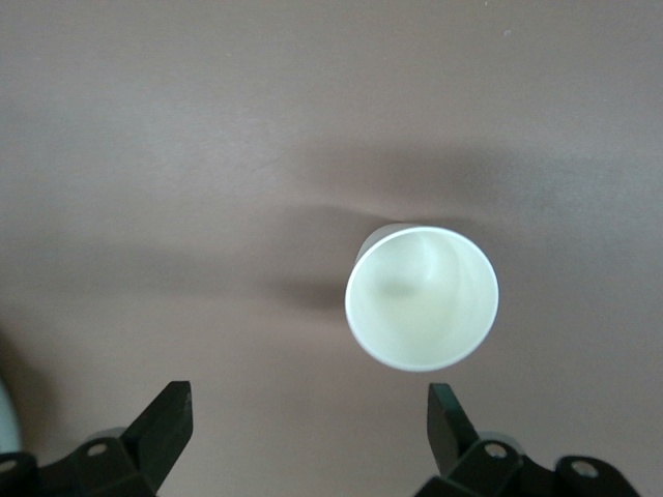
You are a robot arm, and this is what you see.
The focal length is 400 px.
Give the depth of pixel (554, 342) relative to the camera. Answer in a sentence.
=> The distance between the lens and pixel (554, 342) is 29.7 cm.
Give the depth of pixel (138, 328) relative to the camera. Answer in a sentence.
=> The distance between the lens and pixel (138, 328) is 29.4 cm.
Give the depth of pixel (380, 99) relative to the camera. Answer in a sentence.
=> The distance between the lens and pixel (380, 99) is 26.0 cm.
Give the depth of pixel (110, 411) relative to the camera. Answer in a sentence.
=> The distance between the lens and pixel (110, 411) is 30.8 cm.
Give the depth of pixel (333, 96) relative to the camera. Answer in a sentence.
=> The distance between the lens and pixel (333, 96) is 25.9 cm.
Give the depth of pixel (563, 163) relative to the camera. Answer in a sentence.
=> The distance between the lens and pixel (563, 163) is 26.9 cm.
